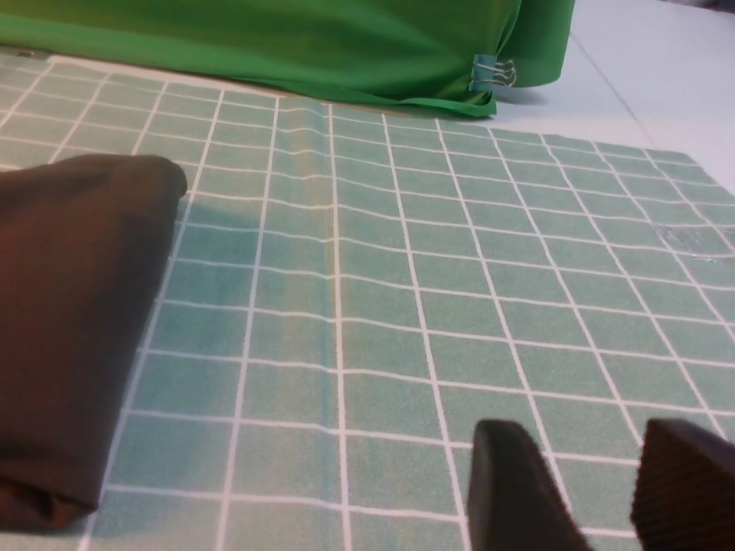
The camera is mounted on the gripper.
Q: Range to the spot at column 327, row 239? Roughly is fine.
A: Approx. 47 cm
Q: Given the spot at column 123, row 38 and the spot at column 552, row 302, return the one farther from the camera.
A: The spot at column 123, row 38
Q: Need the farther of the spot at column 454, row 295 and the spot at column 337, row 344 from the camera.
A: The spot at column 454, row 295
Q: Find the depth of the spot at column 436, row 327. Roughly is fine.
A: Approx. 42 cm
